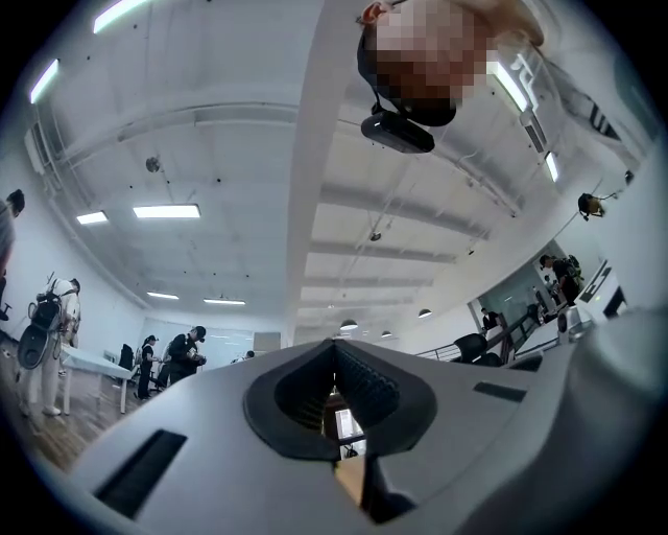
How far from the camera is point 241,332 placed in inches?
170.93

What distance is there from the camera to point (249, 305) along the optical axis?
4825 mm

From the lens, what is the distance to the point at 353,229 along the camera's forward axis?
338.2 cm

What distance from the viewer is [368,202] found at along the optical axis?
2749 mm

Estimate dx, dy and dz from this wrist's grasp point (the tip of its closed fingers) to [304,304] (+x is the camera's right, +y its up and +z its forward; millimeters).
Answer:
(-988, -1382, 5417)

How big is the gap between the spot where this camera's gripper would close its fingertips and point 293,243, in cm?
131.5

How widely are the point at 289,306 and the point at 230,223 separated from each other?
2.01 m

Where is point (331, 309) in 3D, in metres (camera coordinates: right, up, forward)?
(-0.003, -1.786, 6.092)

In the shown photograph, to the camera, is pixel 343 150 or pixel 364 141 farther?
pixel 343 150

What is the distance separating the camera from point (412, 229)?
349.4 centimetres

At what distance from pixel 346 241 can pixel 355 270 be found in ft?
3.77

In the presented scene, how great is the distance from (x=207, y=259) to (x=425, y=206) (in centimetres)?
527.9

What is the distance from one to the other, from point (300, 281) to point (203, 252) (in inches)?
121.24

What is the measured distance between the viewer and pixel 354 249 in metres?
3.94

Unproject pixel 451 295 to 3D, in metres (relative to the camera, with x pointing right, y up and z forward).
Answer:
(4.447, -1.127, 4.955)

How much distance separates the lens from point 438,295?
5408mm

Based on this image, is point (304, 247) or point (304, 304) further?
point (304, 304)

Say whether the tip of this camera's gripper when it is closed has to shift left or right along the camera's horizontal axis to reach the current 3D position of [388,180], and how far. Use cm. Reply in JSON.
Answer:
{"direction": "right", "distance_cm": 96.6}

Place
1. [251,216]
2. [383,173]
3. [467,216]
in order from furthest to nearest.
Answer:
1. [467,216]
2. [251,216]
3. [383,173]

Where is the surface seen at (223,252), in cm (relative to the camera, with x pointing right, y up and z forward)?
(-256.7, 29.9, 332.8)

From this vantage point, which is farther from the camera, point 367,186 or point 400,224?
point 400,224

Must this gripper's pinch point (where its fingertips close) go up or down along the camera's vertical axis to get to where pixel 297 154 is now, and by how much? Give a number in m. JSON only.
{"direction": "up", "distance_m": 0.674}

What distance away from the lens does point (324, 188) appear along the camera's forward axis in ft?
8.02

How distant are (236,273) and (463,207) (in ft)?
19.97

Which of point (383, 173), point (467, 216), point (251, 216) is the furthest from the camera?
point (467, 216)

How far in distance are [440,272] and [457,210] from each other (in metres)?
3.13

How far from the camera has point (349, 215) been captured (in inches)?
120.53
